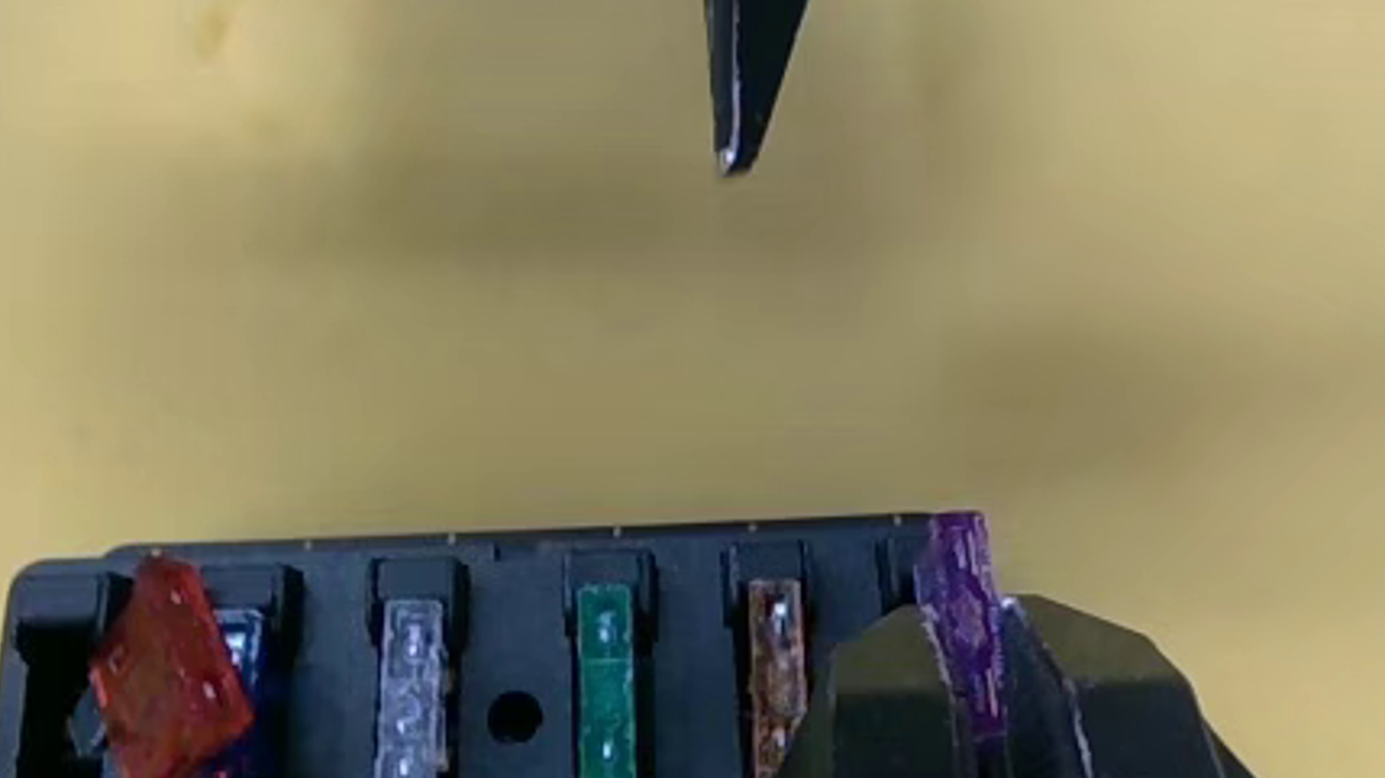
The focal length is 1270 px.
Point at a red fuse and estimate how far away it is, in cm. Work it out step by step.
Pixel: (163, 679)
Opposite edges: (132, 584), (196, 773)
Apparent size = sqrt((196 - 132)**2 + (773 - 584)**2) = 200 px
Physical size ~ 1.7 cm
Depth = focal length * physical size / apparent size = 1270 * 1.7 / 200 = 10.8 cm
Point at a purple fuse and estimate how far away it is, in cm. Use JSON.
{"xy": [960, 602], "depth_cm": 10.4}
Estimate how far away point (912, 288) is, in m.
0.166
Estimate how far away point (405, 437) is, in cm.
15.0
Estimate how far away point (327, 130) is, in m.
0.162
